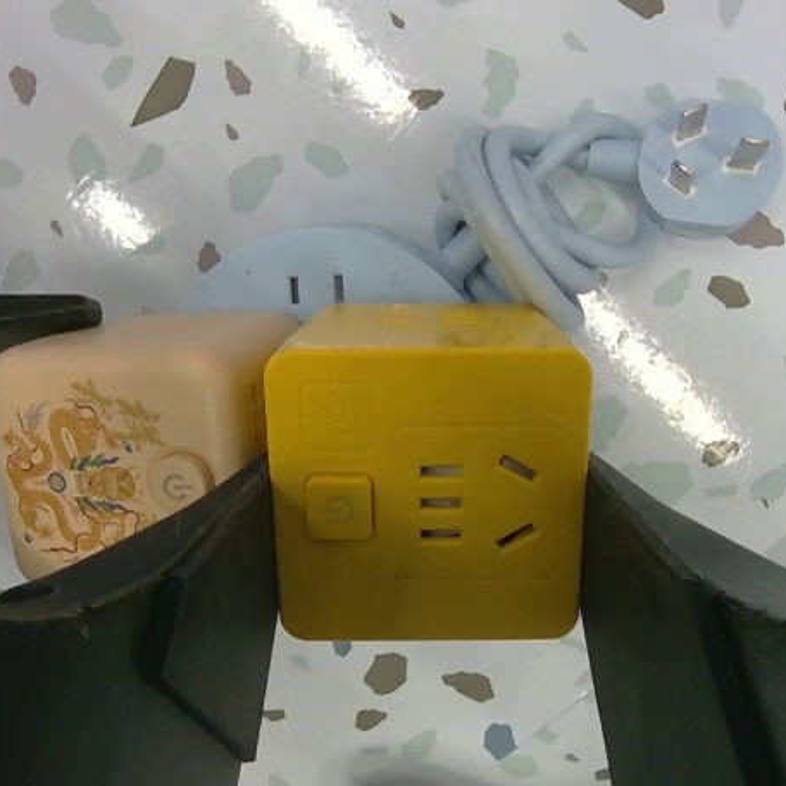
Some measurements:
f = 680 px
Question: The location of the peach cube at (114, 443): how do I move the round light-blue socket disc at (328, 276) there, using the camera's left/right, up/down and forward/back? In millimetres, please. Use signs: + is right and down and forward.
Answer: (-34, 42, -57)

Question: Would a person carrying the light-blue plug over to the round light-blue socket disc have to move it toward the right or the left side of the photo?
Answer: left

Question: If the robot picked up the yellow socket cube at (426, 466), would it need to carry it left or right to reach the light-blue plug?
Answer: right

Question: To bring the light-blue plug over to the round light-blue socket disc, does the robot need to move it down or up in the image?
Answer: down

Question: in terms of distance from the camera, is the yellow socket cube at (426, 466) farther or closer than the round light-blue socket disc?
Answer: closer

Question: Is the light-blue plug narrower than a width of 80 mm? Answer yes or no.
Answer: yes

Question: The round light-blue socket disc remains still. In the picture, must the yellow socket cube at (426, 466) travel down or up to get to it?
Answer: up

